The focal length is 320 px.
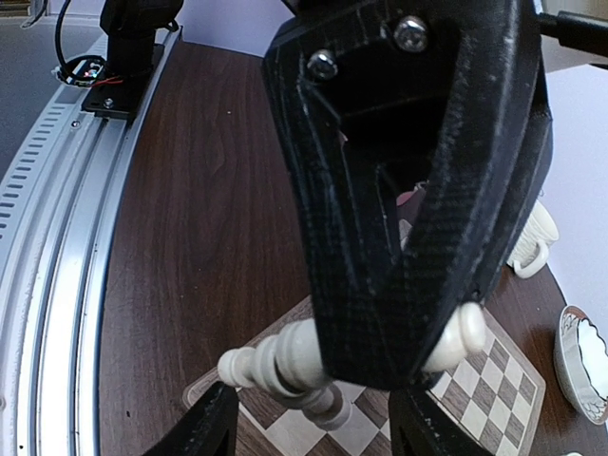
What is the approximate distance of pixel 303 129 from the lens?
63mm

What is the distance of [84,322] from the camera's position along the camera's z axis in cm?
18.4

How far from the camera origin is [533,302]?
1.379ft

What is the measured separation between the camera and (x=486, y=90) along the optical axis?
0.041 metres

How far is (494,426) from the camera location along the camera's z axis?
0.759 ft

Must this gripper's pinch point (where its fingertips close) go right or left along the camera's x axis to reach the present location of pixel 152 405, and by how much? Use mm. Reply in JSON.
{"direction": "left", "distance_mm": 105}

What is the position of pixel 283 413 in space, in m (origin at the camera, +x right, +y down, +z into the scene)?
(-0.016, 0.122, 0.185)

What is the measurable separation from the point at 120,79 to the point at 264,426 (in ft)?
1.313

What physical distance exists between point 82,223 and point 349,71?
0.256 metres

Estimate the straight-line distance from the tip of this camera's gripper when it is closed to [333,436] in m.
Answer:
0.130

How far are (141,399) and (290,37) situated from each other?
21.9 centimetres

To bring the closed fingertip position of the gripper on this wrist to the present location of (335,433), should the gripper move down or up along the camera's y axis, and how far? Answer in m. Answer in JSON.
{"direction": "down", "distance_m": 0.087}

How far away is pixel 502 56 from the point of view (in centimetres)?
3.9

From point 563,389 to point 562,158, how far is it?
1.515 ft

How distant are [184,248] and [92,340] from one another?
0.352ft

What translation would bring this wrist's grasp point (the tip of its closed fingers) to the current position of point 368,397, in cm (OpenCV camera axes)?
(4.2, 7.2, 12.1)

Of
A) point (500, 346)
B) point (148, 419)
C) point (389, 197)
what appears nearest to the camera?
point (389, 197)

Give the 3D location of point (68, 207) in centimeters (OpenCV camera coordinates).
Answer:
(-20.6, -1.6, 22.4)

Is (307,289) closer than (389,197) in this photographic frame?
No

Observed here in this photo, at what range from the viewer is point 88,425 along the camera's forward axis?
0.146 m

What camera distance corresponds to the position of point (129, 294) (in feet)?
0.694

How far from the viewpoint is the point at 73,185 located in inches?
9.36

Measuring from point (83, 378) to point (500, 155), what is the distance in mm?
243

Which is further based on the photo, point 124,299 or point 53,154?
point 53,154

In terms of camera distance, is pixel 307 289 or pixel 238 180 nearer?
pixel 307 289

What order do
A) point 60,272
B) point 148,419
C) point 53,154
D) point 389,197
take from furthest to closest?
point 53,154
point 60,272
point 148,419
point 389,197

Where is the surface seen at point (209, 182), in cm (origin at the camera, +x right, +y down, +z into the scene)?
(-9.8, -4.2, 30.7)
